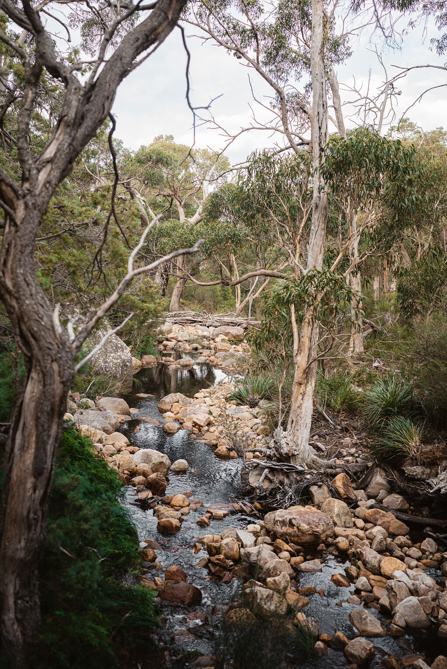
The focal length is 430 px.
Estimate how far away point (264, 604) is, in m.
3.168
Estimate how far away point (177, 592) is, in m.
3.826
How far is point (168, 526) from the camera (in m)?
4.988
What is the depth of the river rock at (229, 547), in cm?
448.4
